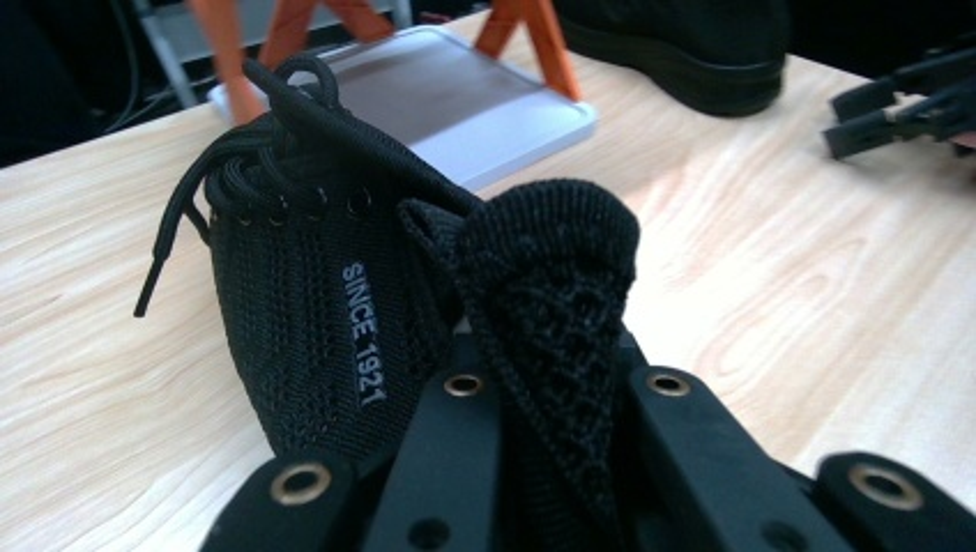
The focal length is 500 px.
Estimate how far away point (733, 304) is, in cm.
28.1
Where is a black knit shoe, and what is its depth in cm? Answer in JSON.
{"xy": [705, 44], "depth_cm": 40.2}
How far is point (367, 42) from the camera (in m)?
0.506
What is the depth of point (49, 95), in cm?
121.9
